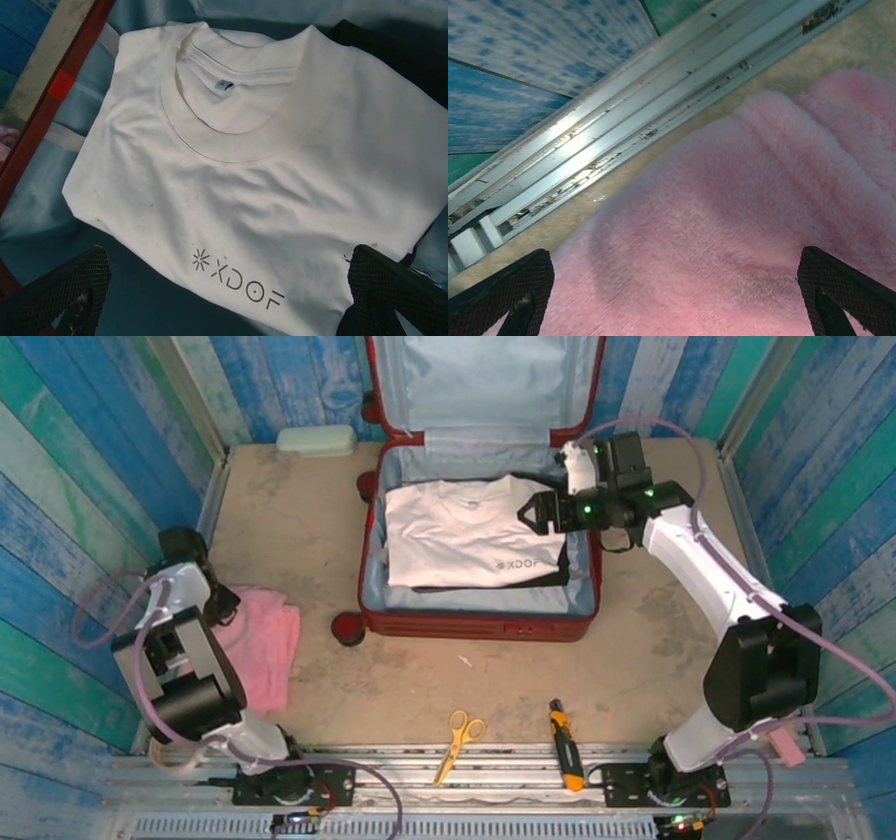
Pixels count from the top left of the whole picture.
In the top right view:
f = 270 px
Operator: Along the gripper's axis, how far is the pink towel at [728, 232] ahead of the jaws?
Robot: Approx. 1.2 centimetres.
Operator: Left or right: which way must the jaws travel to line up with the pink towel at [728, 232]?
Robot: Right.
